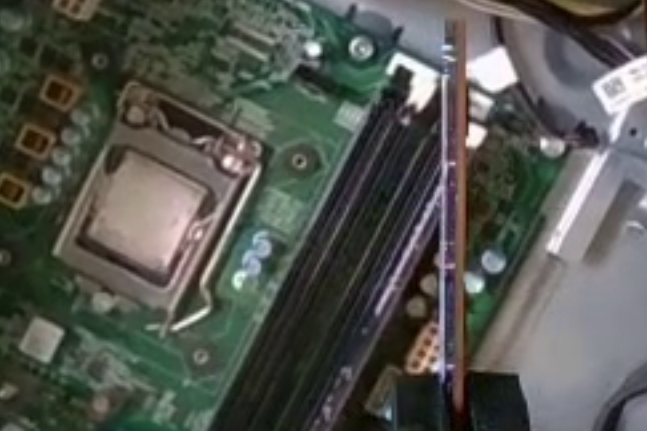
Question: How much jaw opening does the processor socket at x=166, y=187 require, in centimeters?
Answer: Roughly 4.9 cm

